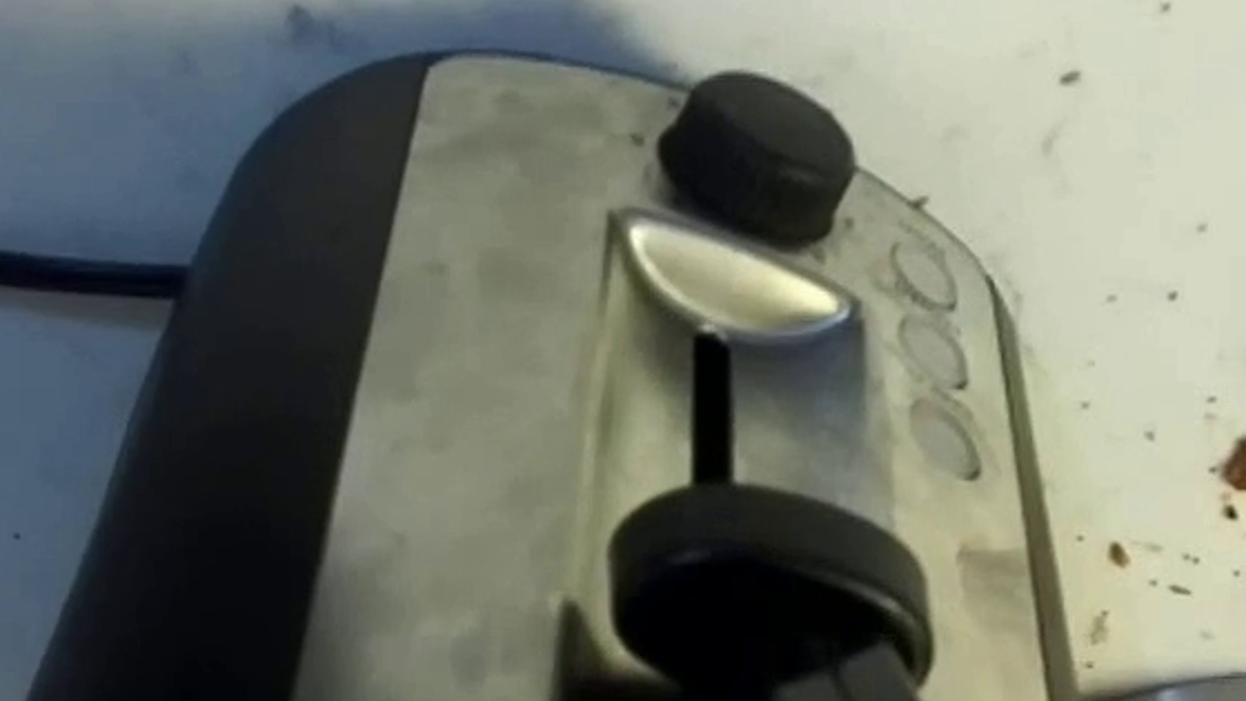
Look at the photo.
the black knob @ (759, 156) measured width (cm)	2.7
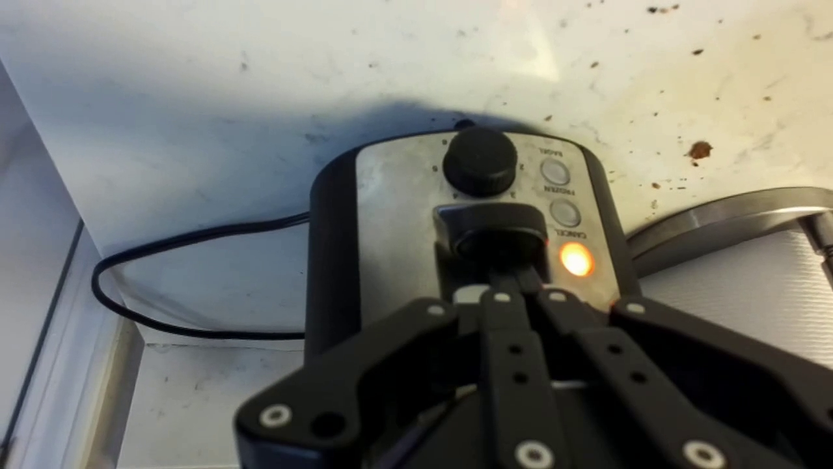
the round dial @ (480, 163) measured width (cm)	2.8
